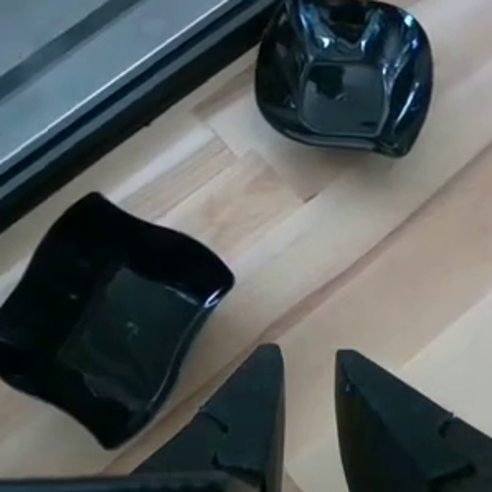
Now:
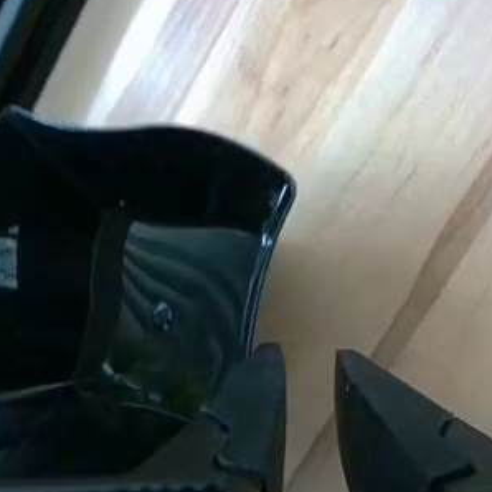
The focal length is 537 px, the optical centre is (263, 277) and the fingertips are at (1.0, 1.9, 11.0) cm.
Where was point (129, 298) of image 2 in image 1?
[108, 313]
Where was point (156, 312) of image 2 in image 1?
[126, 327]
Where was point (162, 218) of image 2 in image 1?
[150, 275]
